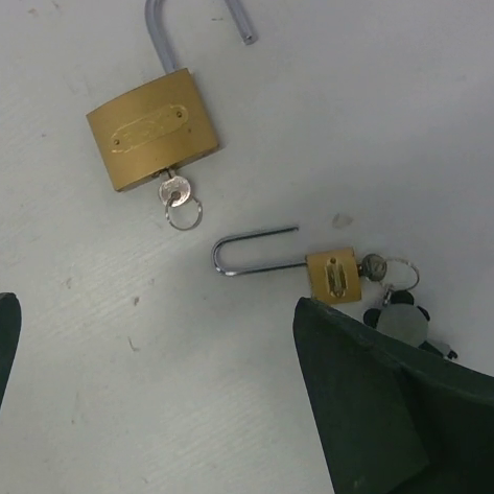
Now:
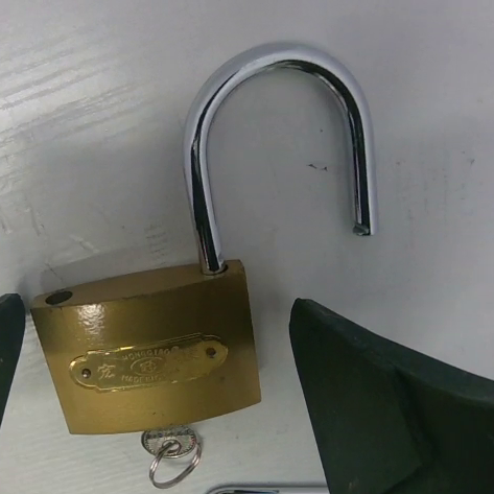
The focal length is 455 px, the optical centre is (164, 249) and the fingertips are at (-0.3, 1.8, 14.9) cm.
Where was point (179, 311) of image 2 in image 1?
[156, 92]
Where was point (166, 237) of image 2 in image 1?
[150, 73]
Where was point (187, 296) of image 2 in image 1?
[159, 83]
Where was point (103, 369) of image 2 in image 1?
[125, 137]
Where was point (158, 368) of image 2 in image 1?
[152, 128]
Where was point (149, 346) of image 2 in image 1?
[146, 116]
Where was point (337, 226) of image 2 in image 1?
[236, 43]
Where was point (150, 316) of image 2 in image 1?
[142, 98]
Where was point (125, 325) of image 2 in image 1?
[131, 107]
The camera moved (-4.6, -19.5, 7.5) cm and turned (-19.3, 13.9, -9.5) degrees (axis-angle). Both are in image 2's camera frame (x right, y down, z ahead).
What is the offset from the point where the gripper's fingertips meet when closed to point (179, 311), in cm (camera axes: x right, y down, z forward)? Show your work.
In image 1: (156, 92)
Lens distortion: small
Without the rotation = (156, 92) rotated by (19.3, -13.9, 9.5) degrees = (77, -129)
Disparity in y = -129 − 311 = -440 px
Pixels from centre = -129 − 249 = -378 px
Depth = (focal length × move down − pixels from centre × move ahead) / disparity = (455 × (-19.5) − (-378) × 7.5) / (-440) = (-8872.5 − (-2835)) / (-440) = -6037.5 / (-440) = 13.7 cm
Right of the camera = (x − centre x) × depth / focal length = (179 − 164) × 13.7 / 455 = 0.5 cm
Down from the camera = (y − centre y) × depth / focal length = (311 − 249) × 13.7 / 455 = 1.9 cm
From the fingertips = (right, down, depth) − fingertips = (0.5, 1.9, 13.7) − (-0.3, 1.8, 14.9) = (0.8, 0.1, -1.2) cm
Is that point where the fingertips would close? yes
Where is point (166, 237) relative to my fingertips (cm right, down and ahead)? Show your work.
In image 1: (150, 73)
Lens distortion: small
Without the rotation = (150, 73) rotated by (19.3, -13.9, 9.5) degrees = (72, -160)
Disparity in y = -160 − 237 = -397 px
Pixels from centre = -160 − 249 = -409 px
Depth = (focal length × move down − pixels from centre × move ahead) / disparity = (455 × (-19.5) − (-409) × 7.5) / (-397) = (-8872.5 − (-3067.5)) / (-397) = -5805 / (-397) = 14.6 cm
Right of the camera = (x − centre x) × depth / focal length = (166 − 164) × 14.6 / 455 = 0.1 cm
Down from the camera = (y − centre y) × depth / focal length = (237 − 249) × 14.6 / 455 = -0.4 cm
From the fingertips = (right, down, depth) − fingertips = (0.1, -0.4, 14.6) − (-0.3, 1.8, 14.9) = (0.4, -2.2, -0.3) cm
Is that point where the fingertips would close? maybe
